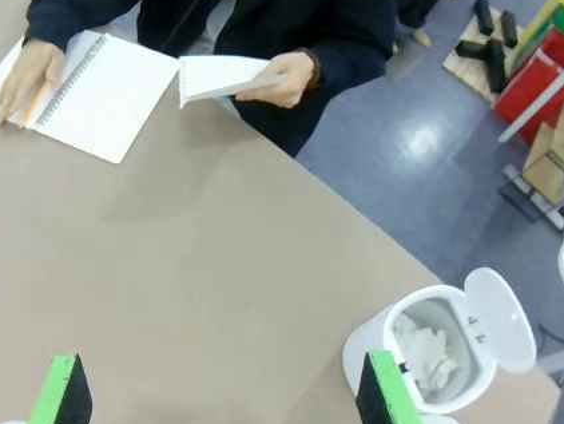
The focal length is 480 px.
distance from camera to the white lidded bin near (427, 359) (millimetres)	557
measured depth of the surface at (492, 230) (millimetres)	1830
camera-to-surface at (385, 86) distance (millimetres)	2012
